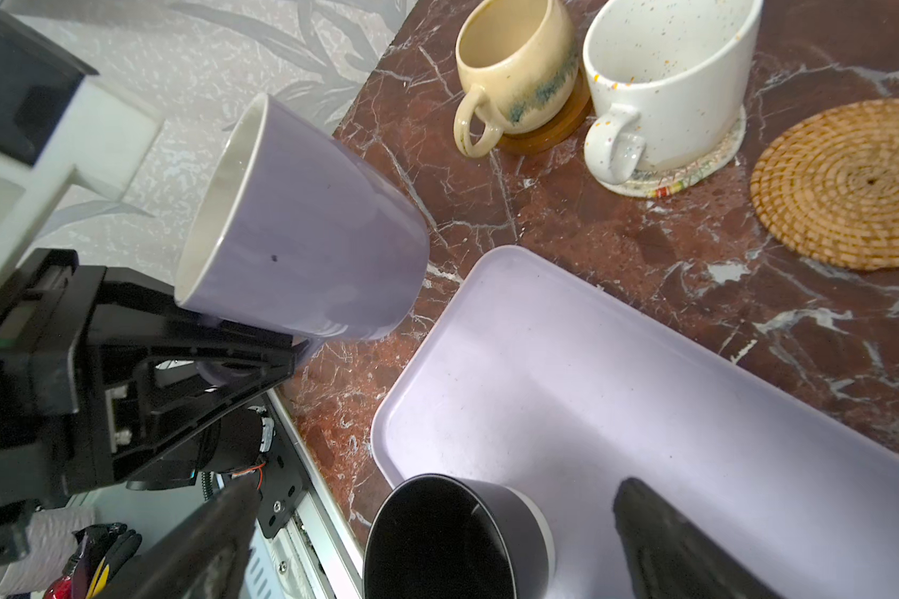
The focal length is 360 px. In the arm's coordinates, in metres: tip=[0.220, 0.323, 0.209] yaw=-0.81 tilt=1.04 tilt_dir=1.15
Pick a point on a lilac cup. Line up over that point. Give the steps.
Lilac cup: at (308, 242)
Spot straight below the gripper: (586, 481)
Gap right in the picture ≈ -0.037 m
Gap up in the picture ≈ 0.074 m
Picture right, in the arm's axes = (cos(yaw), sin(yaw)) = (cos(-0.81), sin(-0.81)) = (0.689, -0.724)
Picture up, in the arm's axes = (-sin(yaw), cos(yaw)) = (0.724, 0.689)
Move = gap right × picture right + gap up × picture up = -0.037 × (0.689, -0.724) + 0.074 × (0.724, 0.689) = (0.028, 0.078) m
Target = tip + move = (0.220, 0.323) + (0.028, 0.078) = (0.248, 0.401) m
Distance to move = √(0.028² + 0.078²) = 0.083 m
Lined up already (within 0.02 m)? 0.083 ≥ 0.02, so no
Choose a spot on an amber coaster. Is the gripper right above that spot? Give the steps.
Amber coaster: at (552, 128)
Spot straight below the gripper: (586, 481)
Gap right in the picture ≈ 0.026 m (measured in the arm's xy plane; from this camera angle, the point appears left of the landing spot)
Gap up in the picture ≈ 0.281 m
Picture right, in the arm's axes = (cos(yaw), sin(yaw)) = (cos(-0.81), sin(-0.81)) = (0.689, -0.724)
Picture up, in the arm's axes = (-sin(yaw), cos(yaw)) = (0.724, 0.689)
Move = gap right × picture right + gap up × picture up = 0.026 × (0.689, -0.724) + 0.281 × (0.724, 0.689) = (0.221, 0.175) m
Target = tip + move = (0.220, 0.323) + (0.221, 0.175) = (0.441, 0.498) m
Distance to move = √(0.221² + 0.175²) = 0.282 m
Lined up (within 0.02 m)? 0.282 ≥ 0.02, so no
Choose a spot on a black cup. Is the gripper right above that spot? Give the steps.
Black cup: at (442, 541)
Spot straight below the gripper: (586, 481)
Gap right in the picture ≈ -0.093 m
Gap up in the picture ≈ -0.033 m
Picture right, in the arm's axes = (cos(yaw), sin(yaw)) = (cos(-0.81), sin(-0.81)) = (0.689, -0.724)
Picture up, in the arm's axes = (-sin(yaw), cos(yaw)) = (0.724, 0.689)
Move = gap right × picture right + gap up × picture up = -0.093 × (0.689, -0.724) + (-0.033) × (0.724, 0.689) = (-0.088, 0.045) m
Target = tip + move = (0.220, 0.323) + (-0.088, 0.045) = (0.132, 0.368) m
Distance to move = √((-0.088)² + 0.045²) = 0.099 m
Lined up (within 0.02 m)? 0.099 ≥ 0.02, so no
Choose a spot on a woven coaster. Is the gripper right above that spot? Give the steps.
Woven coaster: at (668, 184)
Spot straight below the gripper: (586, 481)
Gap right in the picture ≈ 0.097 m
Gap up in the picture ≈ 0.189 m
Picture right, in the arm's axes = (cos(yaw), sin(yaw)) = (cos(-0.81), sin(-0.81)) = (0.689, -0.724)
Picture up, in the arm's axes = (-sin(yaw), cos(yaw)) = (0.724, 0.689)
Move = gap right × picture right + gap up × picture up = 0.097 × (0.689, -0.724) + 0.189 × (0.724, 0.689) = (0.204, 0.060) m
Target = tip + move = (0.220, 0.323) + (0.204, 0.060) = (0.424, 0.383) m
Distance to move = √(0.204² + 0.060²) = 0.213 m
Lined up (within 0.02 m)? 0.213 ≥ 0.02, so no
